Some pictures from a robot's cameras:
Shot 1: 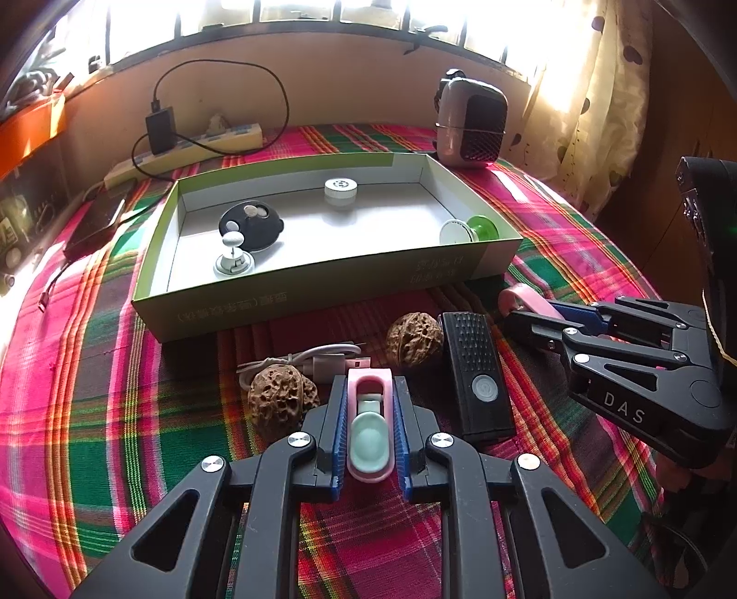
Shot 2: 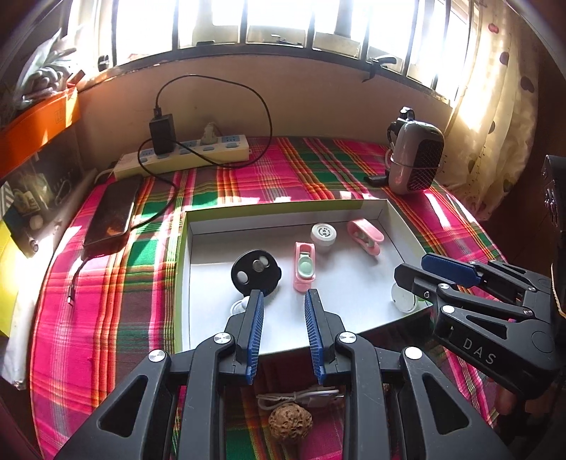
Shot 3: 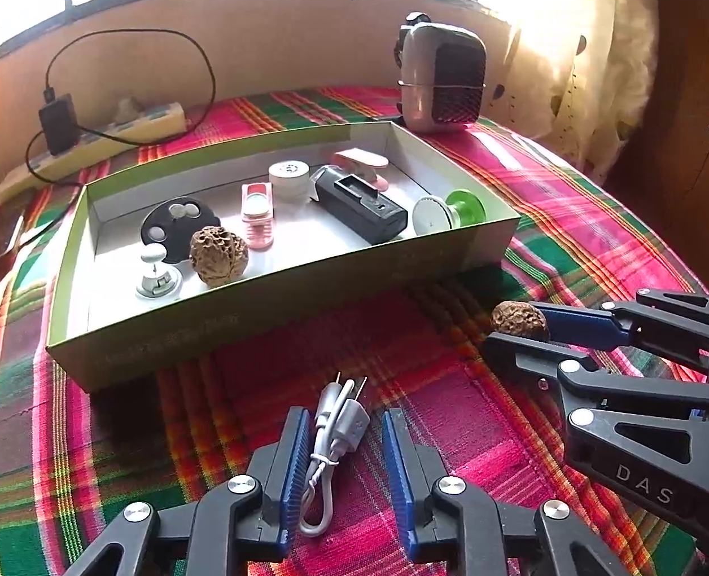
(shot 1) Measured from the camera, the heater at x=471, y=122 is 28.3 cm away.
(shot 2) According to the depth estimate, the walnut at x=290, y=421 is 10.0 cm from the camera.
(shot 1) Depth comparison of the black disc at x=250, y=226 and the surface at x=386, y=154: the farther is the surface at x=386, y=154.
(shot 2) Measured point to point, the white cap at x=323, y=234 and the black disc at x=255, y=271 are 8.2 cm apart.
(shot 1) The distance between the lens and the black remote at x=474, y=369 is 11.8 cm.
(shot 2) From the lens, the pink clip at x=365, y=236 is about 22.8 cm away.
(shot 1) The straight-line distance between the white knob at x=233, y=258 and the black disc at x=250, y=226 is 3.7 cm.
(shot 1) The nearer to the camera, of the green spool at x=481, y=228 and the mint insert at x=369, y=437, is the mint insert.
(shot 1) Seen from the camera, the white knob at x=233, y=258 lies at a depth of 14.7 cm.
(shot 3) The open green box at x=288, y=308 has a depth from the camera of 14.5 cm.
